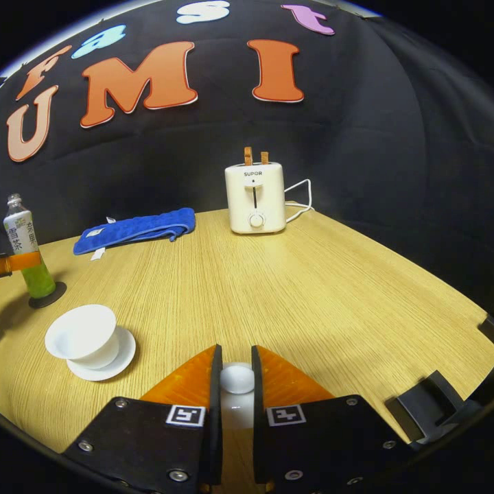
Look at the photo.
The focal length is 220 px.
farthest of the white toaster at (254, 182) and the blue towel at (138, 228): The blue towel.
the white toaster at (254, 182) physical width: 0.128 m.
